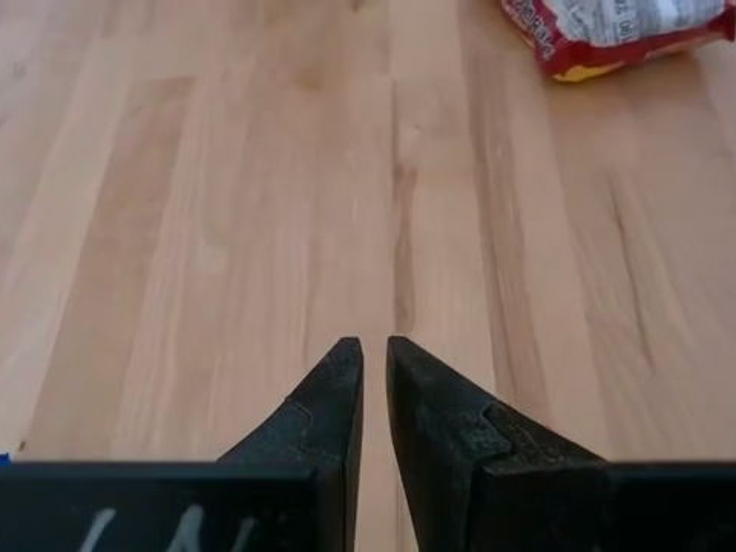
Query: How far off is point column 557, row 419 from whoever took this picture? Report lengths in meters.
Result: Somewhere near 0.230 meters.
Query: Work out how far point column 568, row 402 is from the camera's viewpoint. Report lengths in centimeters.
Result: It's roughly 23.3 centimeters from the lens.
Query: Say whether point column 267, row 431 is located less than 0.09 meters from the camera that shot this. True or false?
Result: true
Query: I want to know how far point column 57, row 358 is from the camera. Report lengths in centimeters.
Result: The camera is 25.4 centimeters from point column 57, row 358.
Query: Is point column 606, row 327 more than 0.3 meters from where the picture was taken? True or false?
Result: false
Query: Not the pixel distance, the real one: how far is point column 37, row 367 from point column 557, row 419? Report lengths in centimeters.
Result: Approximately 26.5 centimeters.
